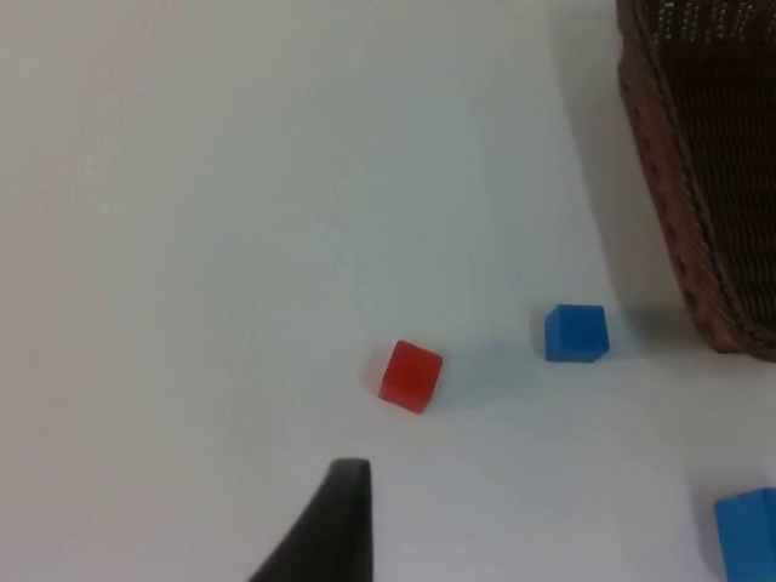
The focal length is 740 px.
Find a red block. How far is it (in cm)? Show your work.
Location: (411, 377)
Opposite edges: (399, 405), (422, 348)
Size in pixels = √((422 − 399)² + (405 − 348)²) = 61 px
Physical size ≈ 3.6 cm
Distance = focal length × physical size ÷ size in pixels = 740 × 3.6 ÷ 61 = 43.7 cm
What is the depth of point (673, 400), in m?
0.467
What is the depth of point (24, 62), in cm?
51.2
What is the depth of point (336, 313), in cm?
46.3
